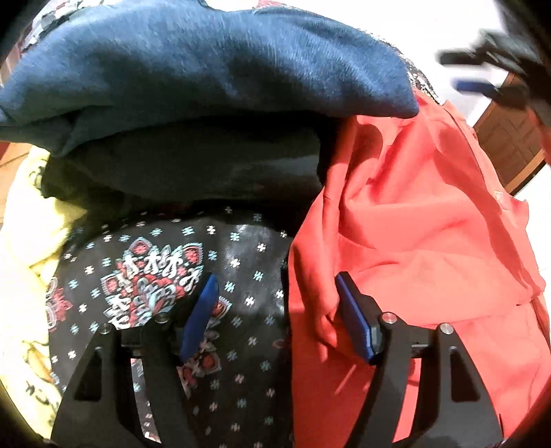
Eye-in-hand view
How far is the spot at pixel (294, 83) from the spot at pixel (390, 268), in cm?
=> 11
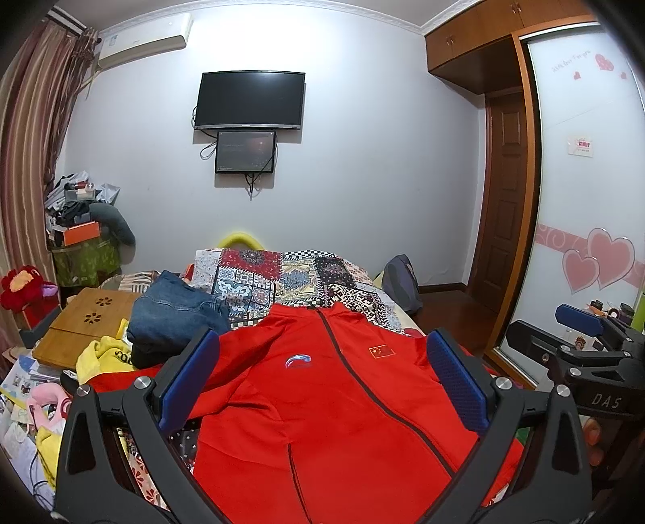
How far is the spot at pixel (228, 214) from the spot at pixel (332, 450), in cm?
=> 162
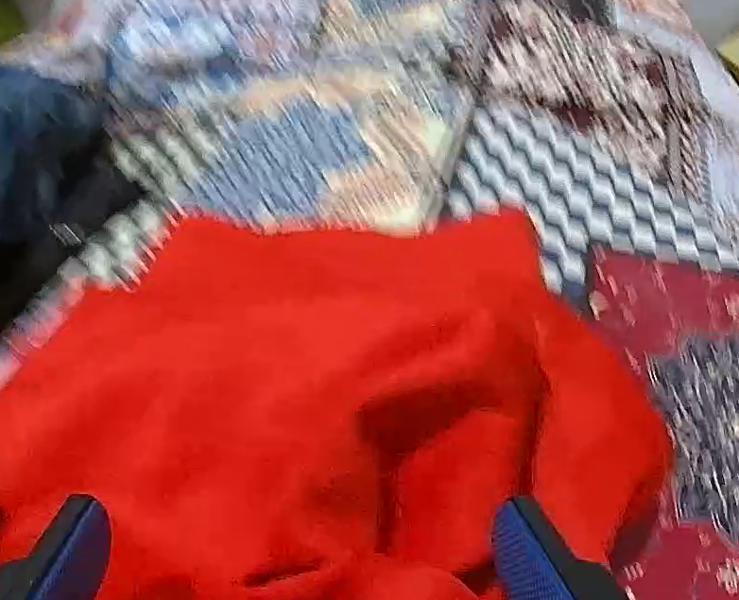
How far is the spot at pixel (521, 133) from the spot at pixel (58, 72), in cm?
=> 50
